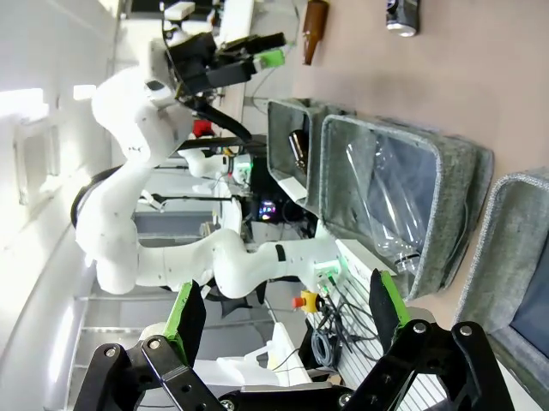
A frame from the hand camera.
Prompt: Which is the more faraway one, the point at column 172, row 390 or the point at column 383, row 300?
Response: The point at column 383, row 300.

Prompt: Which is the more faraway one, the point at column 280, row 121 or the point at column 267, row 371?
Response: The point at column 267, row 371.

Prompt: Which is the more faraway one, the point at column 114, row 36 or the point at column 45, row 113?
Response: The point at column 114, row 36.

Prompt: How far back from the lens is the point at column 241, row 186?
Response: ~216.4 centimeters.

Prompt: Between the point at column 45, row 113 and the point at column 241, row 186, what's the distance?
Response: ~222.9 centimeters.

